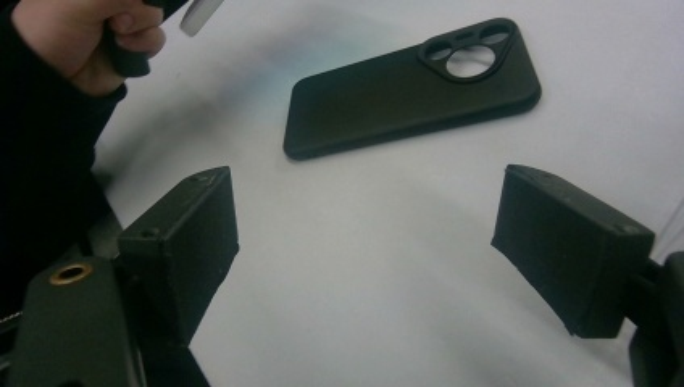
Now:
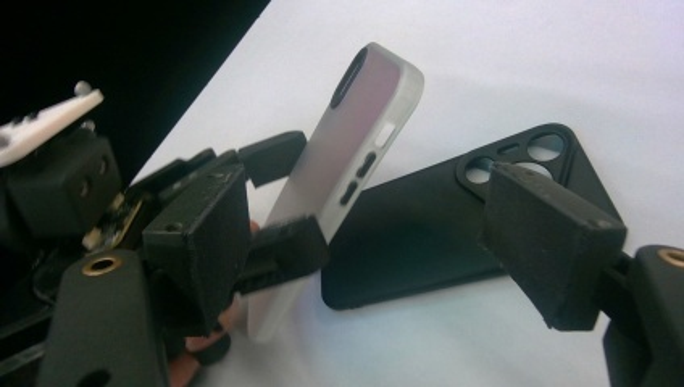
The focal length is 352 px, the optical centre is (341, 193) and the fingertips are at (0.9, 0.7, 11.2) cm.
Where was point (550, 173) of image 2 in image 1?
[495, 53]
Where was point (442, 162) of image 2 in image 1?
[405, 48]
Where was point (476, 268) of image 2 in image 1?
[432, 118]
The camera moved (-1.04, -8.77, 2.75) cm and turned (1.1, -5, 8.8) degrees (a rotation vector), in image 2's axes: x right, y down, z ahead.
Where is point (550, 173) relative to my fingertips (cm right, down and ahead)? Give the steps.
In image 1: (495, 53)
Lens distortion: small
Without the rotation = (495, 53) rotated by (-1.1, 5, -8.8) degrees = (508, 30)
Shift in y = 30 - 173 = -143 px
Pixels from centre = 30 - 193 = -163 px
Depth = (focal length * move down - pixels from centre * move ahead) / shift = (352 * (-8.77) - (-163) * 2.75) / (-143) = (-3087.04 - (-448.25)) / (-143) = -2638.79 / (-143) = 18.5 cm
Right of the camera = (x - centre x) * depth / focal length = (550 - 341) * 18.5 / 352 = 11.0 cm
Down from the camera = (y - centre y) * depth / focal length = (173 - 193) * 18.5 / 352 = -1.1 cm
Offset = (right, down, depth) - fingertips = (11.0, -1.1, 18.5) - (0.9, 0.7, 11.2) = (10.1, -1.8, 7.3) cm
Would the fingertips close on that exact spot? no
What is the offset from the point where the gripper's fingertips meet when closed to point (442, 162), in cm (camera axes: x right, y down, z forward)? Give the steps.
In image 1: (405, 48)
Lens distortion: small
Without the rotation = (405, 48) rotated by (-1.1, 5, -8.8) degrees = (414, 43)
Shift in y = 43 - 162 = -119 px
Pixels from centre = 43 - 193 = -150 px
Depth = (focal length * move down - pixels from centre * move ahead) / shift = (352 * (-8.77) - (-150) * 2.75) / (-119) = (-3087.04 - (-412.5)) / (-119) = -2674.54 / (-119) = 22.5 cm
Right of the camera = (x - centre x) * depth / focal length = (442 - 341) * 22.5 / 352 = 6.5 cm
Down from the camera = (y - centre y) * depth / focal length = (162 - 193) * 22.5 / 352 = -2.0 cm
Offset = (right, down, depth) - fingertips = (6.5, -2.0, 22.5) - (0.9, 0.7, 11.2) = (5.6, -2.7, 11.3) cm
Would the fingertips close on that exact spot? no
